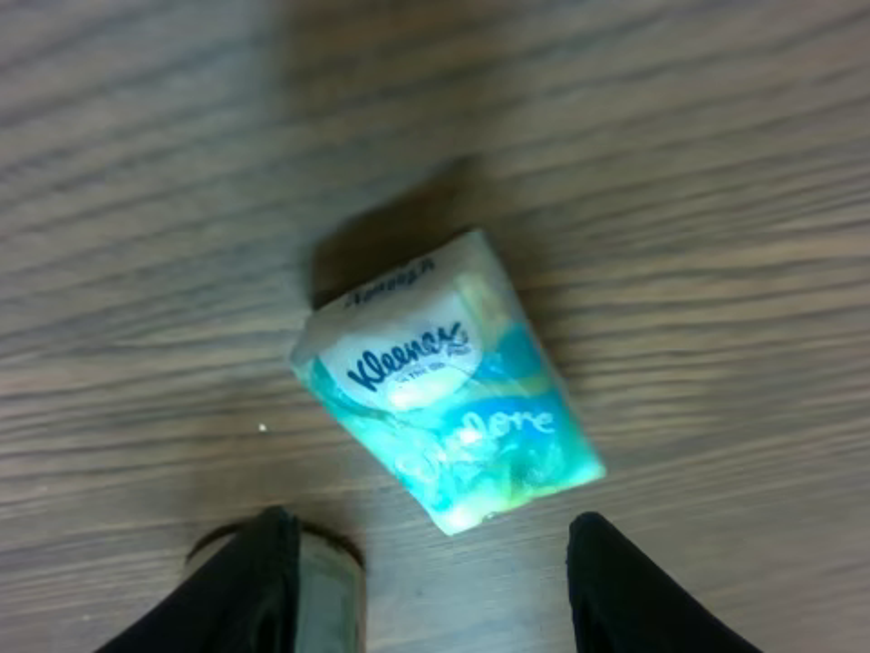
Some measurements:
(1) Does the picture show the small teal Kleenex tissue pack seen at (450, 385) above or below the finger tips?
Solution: above
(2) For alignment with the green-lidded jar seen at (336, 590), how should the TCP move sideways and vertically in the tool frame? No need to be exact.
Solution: left by 4 centimetres, then down by 9 centimetres
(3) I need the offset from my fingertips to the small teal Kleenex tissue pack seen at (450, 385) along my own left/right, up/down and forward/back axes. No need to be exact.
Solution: right by 0 centimetres, then up by 0 centimetres, then forward by 5 centimetres
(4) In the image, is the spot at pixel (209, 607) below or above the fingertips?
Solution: below
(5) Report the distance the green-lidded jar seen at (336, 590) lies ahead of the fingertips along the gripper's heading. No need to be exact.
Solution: approximately 7 centimetres
